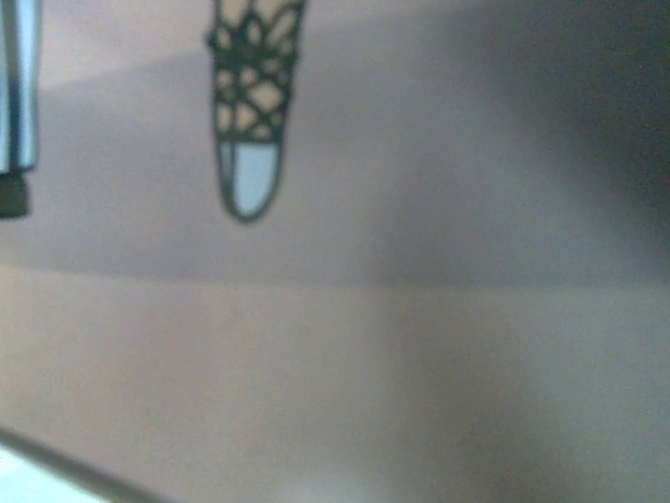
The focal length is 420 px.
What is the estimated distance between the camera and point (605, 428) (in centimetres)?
9.1

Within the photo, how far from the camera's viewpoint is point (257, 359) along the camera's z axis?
135 mm

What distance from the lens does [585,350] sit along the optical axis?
93mm

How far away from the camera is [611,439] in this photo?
91mm

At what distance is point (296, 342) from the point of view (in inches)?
5.02

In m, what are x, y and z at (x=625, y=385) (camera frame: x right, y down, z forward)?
(0.062, 0.029, 0.090)

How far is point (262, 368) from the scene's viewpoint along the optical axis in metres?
0.133

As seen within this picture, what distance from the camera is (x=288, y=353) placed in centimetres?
12.9

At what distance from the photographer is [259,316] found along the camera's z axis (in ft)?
0.439

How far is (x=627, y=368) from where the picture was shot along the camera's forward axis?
0.090m
